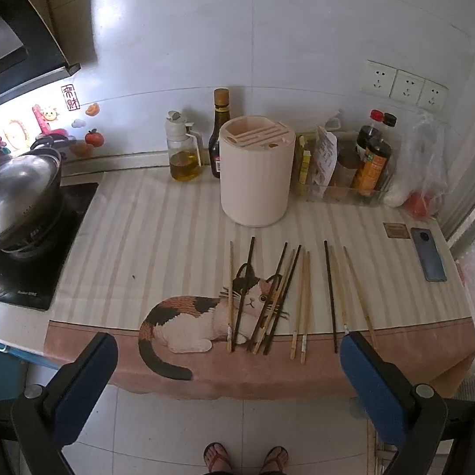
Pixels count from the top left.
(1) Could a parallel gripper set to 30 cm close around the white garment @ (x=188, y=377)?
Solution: can't see any white garment
